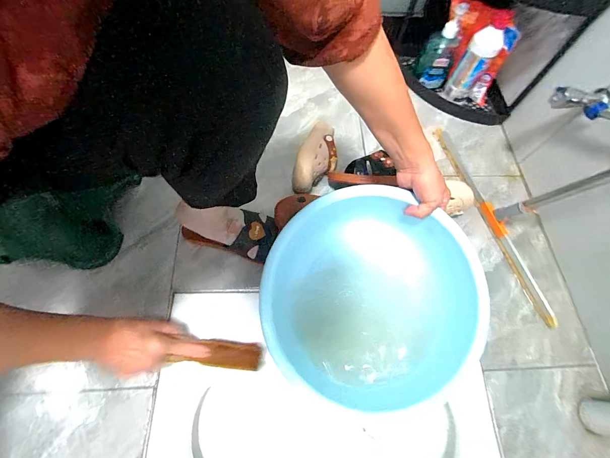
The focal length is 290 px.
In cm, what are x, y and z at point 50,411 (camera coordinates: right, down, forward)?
(-39.0, 27.9, 44.1)

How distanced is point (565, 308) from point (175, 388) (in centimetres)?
72.5

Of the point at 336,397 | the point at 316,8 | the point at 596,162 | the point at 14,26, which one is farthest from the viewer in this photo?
the point at 596,162

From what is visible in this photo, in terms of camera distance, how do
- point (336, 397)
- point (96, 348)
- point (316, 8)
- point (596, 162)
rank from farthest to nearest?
point (596, 162)
point (336, 397)
point (96, 348)
point (316, 8)

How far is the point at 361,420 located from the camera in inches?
22.99

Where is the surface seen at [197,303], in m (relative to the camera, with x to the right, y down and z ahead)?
(-0.198, 0.137, 0.529)

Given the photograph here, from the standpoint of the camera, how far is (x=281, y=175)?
2.101ft

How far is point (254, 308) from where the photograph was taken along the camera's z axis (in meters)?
0.525

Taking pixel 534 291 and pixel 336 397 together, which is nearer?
pixel 336 397

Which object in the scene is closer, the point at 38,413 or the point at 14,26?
the point at 14,26

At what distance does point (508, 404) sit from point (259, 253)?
19.09 inches

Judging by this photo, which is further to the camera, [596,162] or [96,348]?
[596,162]

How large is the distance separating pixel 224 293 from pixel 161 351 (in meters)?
0.154

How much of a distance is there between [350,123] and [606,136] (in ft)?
1.559

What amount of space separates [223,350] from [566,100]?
739 mm

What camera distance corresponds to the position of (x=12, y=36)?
140mm

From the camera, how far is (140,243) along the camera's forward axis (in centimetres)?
56.7

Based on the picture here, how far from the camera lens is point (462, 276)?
436 millimetres

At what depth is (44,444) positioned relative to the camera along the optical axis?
0.422 meters

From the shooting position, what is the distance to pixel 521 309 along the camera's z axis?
542 mm

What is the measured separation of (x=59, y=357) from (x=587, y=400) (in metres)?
0.762

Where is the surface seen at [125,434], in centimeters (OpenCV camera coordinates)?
(-26.9, 30.8, 43.3)

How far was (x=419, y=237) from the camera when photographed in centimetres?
48.0
